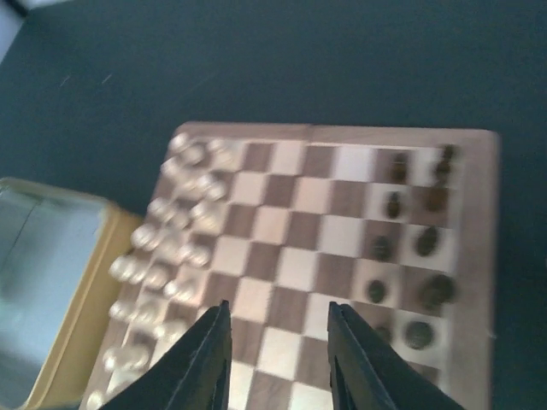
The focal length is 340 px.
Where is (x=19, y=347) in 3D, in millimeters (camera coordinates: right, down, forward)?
(-260, 146, 342)

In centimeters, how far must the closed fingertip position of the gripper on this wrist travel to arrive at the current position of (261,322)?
16.3

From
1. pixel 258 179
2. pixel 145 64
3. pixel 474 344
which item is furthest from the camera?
pixel 145 64

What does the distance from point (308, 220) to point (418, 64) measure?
0.622 ft

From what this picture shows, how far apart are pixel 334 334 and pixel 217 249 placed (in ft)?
0.67

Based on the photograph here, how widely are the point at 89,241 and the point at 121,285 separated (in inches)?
3.39

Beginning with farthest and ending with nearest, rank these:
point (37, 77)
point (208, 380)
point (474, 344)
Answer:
point (37, 77), point (474, 344), point (208, 380)

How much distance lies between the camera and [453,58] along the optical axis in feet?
1.00

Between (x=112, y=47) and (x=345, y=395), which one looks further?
(x=112, y=47)

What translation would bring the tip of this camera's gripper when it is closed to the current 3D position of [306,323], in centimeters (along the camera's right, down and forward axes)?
(2.3, 5.1, 14.3)

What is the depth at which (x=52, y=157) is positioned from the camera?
0.44 m

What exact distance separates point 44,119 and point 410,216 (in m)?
0.51

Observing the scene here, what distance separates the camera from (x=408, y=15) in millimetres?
339

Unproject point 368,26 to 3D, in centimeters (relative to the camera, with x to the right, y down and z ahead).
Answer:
(10.4, -18.9, 35.0)

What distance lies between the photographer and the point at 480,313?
0.684 ft

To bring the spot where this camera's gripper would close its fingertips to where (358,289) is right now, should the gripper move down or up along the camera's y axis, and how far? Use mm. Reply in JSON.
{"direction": "down", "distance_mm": 26}

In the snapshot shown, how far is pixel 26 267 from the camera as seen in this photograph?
14.98 inches

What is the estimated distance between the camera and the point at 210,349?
0.07 m

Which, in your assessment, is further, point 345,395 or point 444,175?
point 444,175

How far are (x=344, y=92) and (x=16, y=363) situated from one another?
428mm

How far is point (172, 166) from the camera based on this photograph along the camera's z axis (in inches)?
11.24

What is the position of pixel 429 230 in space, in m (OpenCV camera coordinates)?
(0.104, 0.016, 0.217)

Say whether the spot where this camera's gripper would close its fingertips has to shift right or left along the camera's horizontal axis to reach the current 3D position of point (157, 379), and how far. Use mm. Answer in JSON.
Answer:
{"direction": "left", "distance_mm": 22}

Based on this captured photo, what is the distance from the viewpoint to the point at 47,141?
459 mm

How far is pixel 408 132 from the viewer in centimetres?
26.7

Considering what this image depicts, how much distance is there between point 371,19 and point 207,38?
0.20 meters

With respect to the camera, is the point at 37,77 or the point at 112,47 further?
the point at 37,77
